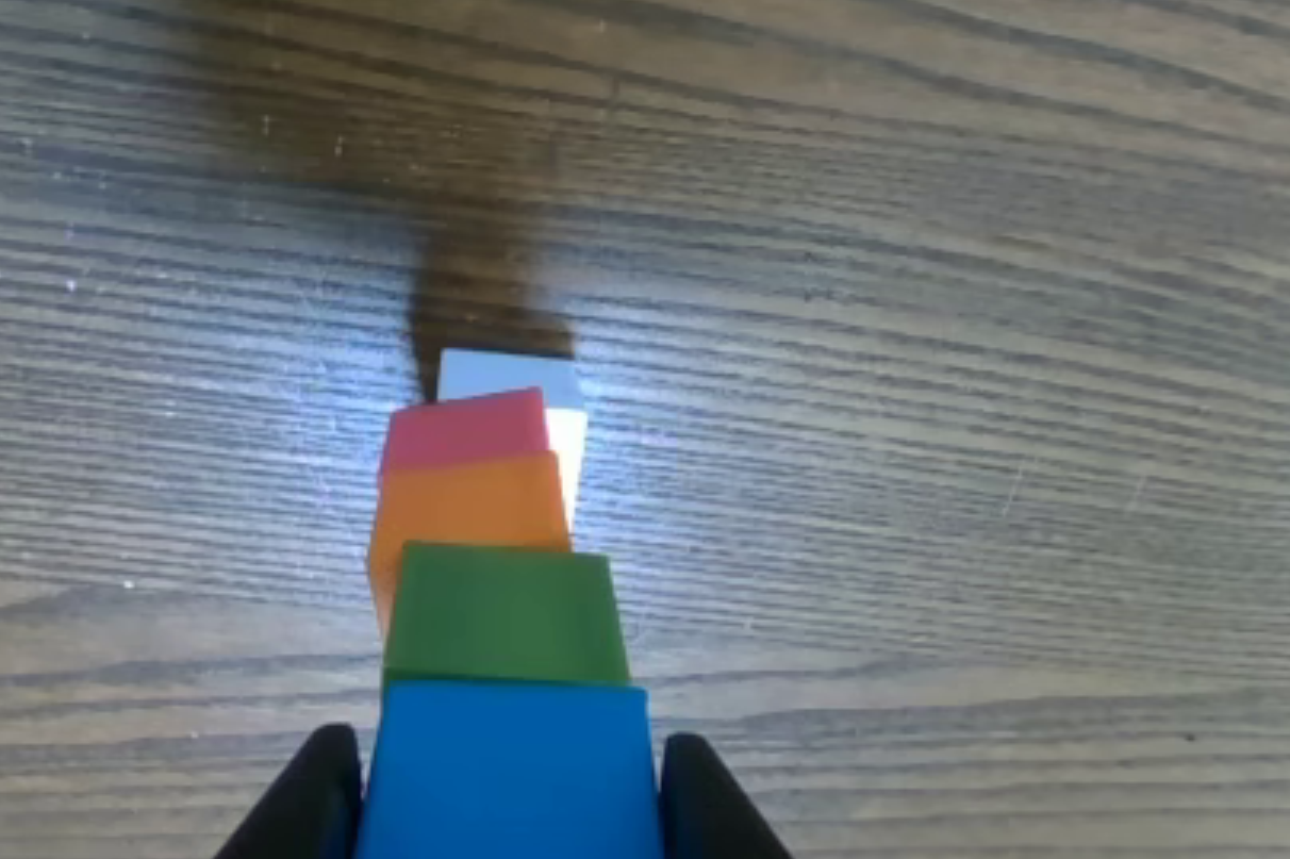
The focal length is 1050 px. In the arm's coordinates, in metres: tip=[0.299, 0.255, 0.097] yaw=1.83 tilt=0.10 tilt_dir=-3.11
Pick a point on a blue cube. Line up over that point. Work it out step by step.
Blue cube: pixel (506, 819)
Spot straight below the gripper: (497, 795)
Error right in the image ≈ 0.000 m
Error up in the image ≈ 0.007 m, after correcting for the viewing angle (in raw pixels, the point is below the landing spot)
Image right, in the arm's axes = (cos(yaw), sin(yaw)) = (cos(1.83), sin(1.83)) = (-0.256, 0.967)
Image up, in the arm's axes = (-sin(yaw), cos(yaw)) = (-0.967, -0.256)
Move = error right × image right + error up × image up = 0.000 × (-0.256, 0.967) + 0.007 × (-0.967, -0.256) = (-0.007, -0.002) m
Goal = tip + move = (0.299, 0.255) + (-0.007, -0.002) = (0.292, 0.253) m
Distance to move = √((-0.007)² + (-0.002)²) = 0.007 m
Lined up already (within 0.02 m)? 0.007 < 0.02, so yes
